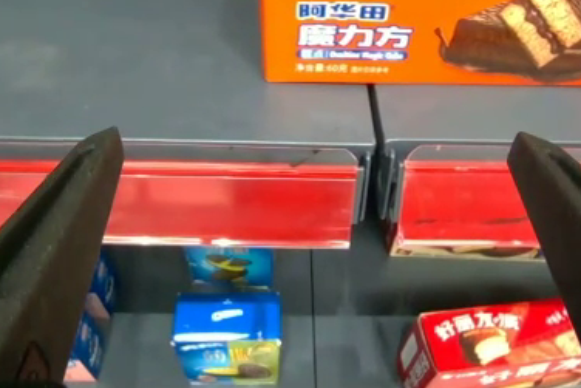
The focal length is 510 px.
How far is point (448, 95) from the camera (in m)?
0.236
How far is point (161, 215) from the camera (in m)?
0.228
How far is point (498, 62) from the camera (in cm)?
22.9
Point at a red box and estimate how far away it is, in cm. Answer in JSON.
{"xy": [482, 353], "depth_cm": 47.2}
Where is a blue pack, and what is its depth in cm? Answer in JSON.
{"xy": [226, 323], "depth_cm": 47.4}
